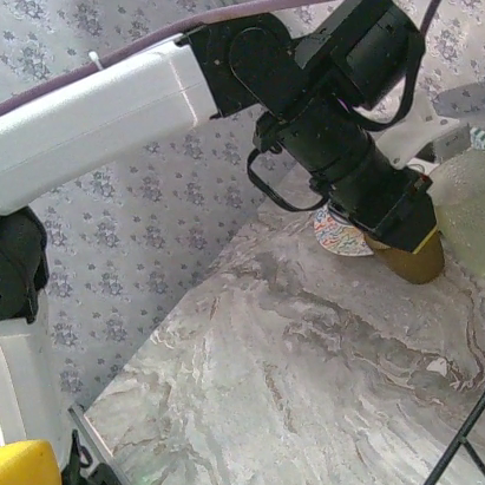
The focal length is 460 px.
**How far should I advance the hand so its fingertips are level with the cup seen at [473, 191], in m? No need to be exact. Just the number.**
0.33

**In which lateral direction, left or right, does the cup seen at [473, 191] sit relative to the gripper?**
right

